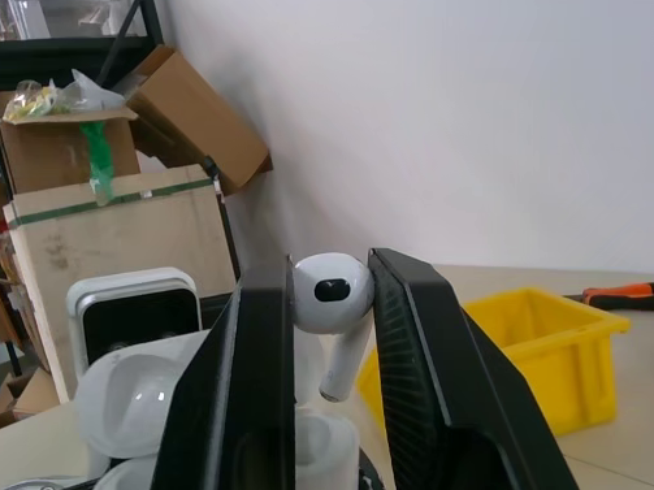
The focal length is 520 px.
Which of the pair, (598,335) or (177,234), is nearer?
(598,335)

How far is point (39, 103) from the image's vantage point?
91.6cm

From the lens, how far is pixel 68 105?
3.045 feet

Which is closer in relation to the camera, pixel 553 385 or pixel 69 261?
pixel 553 385

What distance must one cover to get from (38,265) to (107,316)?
82.8cm

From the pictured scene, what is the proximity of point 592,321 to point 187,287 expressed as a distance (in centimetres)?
34.0

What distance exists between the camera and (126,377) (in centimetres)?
10.6

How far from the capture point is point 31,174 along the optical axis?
0.907m

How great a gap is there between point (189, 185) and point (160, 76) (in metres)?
0.223

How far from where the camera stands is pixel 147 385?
0.350 ft

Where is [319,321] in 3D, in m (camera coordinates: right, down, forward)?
(-0.002, 0.014, 0.095)

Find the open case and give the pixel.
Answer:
[147, 452]

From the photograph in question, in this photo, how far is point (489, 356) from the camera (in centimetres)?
6.8

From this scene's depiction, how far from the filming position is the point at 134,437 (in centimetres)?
10.1

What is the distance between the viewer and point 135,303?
0.635ft

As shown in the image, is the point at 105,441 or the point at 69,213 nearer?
the point at 105,441

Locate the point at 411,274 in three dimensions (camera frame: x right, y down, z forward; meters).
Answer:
(0.013, 0.005, 0.084)

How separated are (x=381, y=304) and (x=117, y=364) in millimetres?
58
